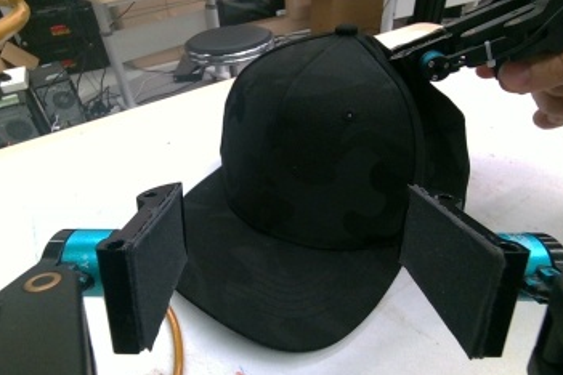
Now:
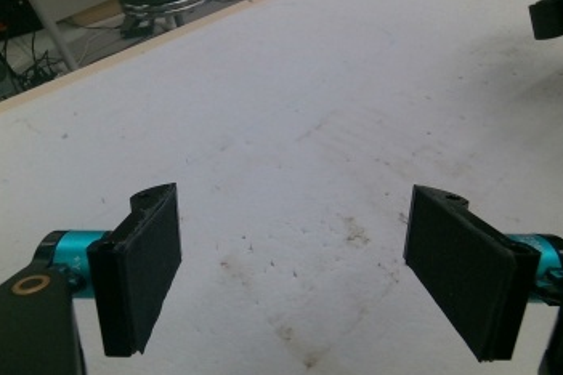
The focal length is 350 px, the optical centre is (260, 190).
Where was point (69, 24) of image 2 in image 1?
[129, 66]
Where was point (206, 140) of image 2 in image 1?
hidden
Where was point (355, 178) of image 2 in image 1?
hidden
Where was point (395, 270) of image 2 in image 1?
hidden
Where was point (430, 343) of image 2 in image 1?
hidden
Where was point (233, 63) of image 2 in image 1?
hidden
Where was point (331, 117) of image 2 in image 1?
hidden
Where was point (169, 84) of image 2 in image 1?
hidden
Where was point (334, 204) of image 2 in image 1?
hidden
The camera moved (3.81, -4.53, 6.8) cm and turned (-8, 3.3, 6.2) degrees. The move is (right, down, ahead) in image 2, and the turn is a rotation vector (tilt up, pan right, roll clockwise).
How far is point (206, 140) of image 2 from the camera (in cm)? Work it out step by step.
In image 1: hidden, so can't triangulate
Depth: about 27.9 cm
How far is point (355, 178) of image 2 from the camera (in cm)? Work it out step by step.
In image 1: hidden, so can't triangulate
Depth: about 23.3 cm
